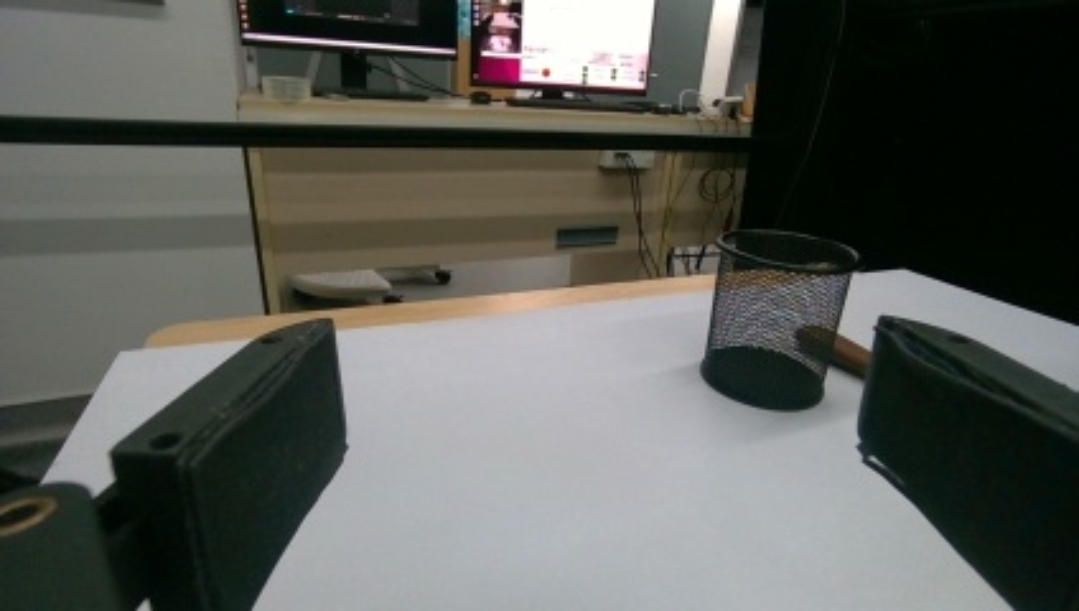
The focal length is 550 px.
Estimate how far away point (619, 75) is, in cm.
183.5
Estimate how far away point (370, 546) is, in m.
0.234
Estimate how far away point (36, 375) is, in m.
1.231
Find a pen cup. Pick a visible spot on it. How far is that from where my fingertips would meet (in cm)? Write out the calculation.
Where the fingertips would meet: at (587, 341), depth ≈ 11.4 cm
Pen cup: at (785, 273), depth ≈ 32.3 cm
Forward = object depth - fingertip depth = 32.3 - 11.4 = 20.9 cm
Right of the fingertips ≈ 13.3 cm
Down from the fingertips ≈ -2.6 cm
Total distance = √(forward² + right² + down²) = √(20.9² + 13.3² + (-2.6)²) = 24.9 cm
